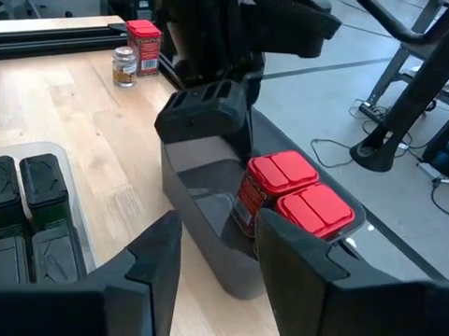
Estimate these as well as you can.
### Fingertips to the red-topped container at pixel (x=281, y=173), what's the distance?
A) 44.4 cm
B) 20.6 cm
B)

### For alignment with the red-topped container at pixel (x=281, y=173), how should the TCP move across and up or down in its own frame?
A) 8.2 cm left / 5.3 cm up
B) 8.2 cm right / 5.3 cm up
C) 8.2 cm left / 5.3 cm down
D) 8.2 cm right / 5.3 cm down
D)

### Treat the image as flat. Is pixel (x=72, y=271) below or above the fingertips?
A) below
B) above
A)

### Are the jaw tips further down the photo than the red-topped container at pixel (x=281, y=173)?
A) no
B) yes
B)

